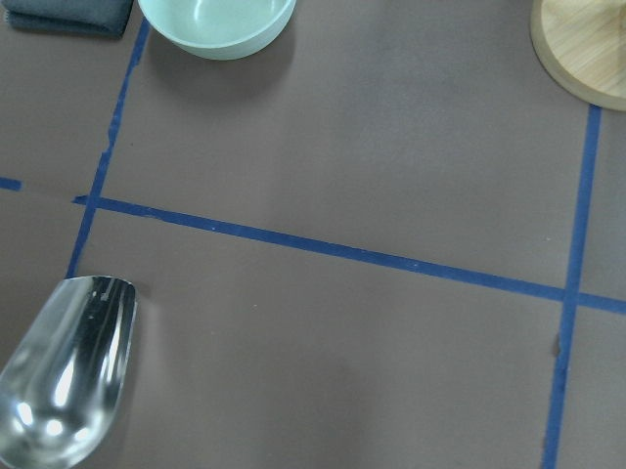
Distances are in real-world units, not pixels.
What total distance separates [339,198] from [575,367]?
0.22 m

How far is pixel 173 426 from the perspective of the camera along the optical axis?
36.1 centimetres

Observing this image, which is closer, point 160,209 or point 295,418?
point 295,418

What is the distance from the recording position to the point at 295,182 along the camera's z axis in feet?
1.26

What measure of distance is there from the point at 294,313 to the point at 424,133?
184mm

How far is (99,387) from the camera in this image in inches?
13.75

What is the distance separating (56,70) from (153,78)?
97mm

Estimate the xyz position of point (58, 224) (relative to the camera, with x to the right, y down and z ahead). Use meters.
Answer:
(-0.226, -0.008, 0.400)

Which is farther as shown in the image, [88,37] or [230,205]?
[88,37]

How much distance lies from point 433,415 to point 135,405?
237 millimetres

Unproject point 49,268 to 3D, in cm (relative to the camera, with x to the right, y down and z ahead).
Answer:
(-23.1, 3.1, 39.4)

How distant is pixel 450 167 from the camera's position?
37.3 centimetres

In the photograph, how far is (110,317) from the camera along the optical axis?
0.36 metres

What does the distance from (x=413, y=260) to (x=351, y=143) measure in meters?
0.11

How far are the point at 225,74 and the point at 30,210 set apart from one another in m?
0.21

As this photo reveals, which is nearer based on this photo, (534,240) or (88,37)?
(534,240)

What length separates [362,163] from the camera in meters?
0.38

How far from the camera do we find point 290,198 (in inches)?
15.03

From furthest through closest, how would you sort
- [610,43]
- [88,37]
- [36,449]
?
[88,37], [610,43], [36,449]

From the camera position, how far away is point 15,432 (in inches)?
13.22

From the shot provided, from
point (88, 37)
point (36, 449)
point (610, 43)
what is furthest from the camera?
point (88, 37)

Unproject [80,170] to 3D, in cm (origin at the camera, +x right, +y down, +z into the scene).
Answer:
(-21.0, -5.6, 40.6)

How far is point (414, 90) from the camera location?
387mm
